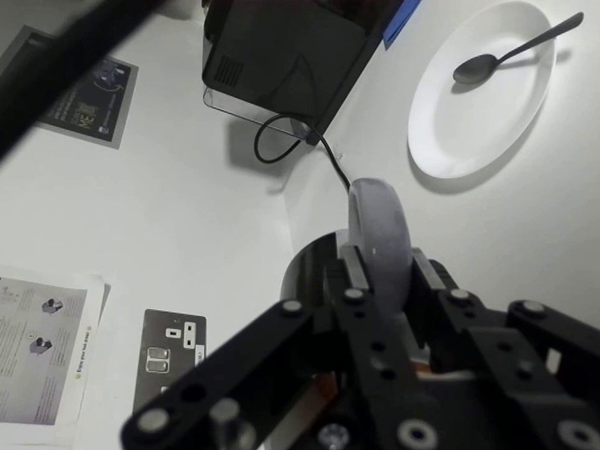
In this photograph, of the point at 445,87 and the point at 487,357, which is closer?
the point at 487,357

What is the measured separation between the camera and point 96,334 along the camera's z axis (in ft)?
1.714

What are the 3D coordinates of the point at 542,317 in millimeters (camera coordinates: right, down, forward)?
(66, 25, 117)

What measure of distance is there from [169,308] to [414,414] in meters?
0.560

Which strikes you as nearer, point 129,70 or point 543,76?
point 543,76

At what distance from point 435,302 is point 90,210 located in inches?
24.54

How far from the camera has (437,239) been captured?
18.33 inches

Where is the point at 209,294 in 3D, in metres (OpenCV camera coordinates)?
(-0.136, 0.103, 0.639)

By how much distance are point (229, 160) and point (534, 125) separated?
24.22 inches

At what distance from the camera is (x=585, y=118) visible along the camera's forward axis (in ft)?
1.147

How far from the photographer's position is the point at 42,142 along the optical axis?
683 millimetres

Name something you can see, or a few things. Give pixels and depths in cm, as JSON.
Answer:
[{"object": "white plate", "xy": [462, 134], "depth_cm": 46.3}, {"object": "spoon", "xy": [476, 68], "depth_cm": 45.5}]

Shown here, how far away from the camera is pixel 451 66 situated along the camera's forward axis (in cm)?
49.6

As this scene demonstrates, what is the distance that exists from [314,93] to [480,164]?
377mm

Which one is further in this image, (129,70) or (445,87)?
(129,70)

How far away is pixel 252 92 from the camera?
69.8cm

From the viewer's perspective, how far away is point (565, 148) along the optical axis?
0.358m

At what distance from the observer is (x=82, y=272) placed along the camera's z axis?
22.36 inches
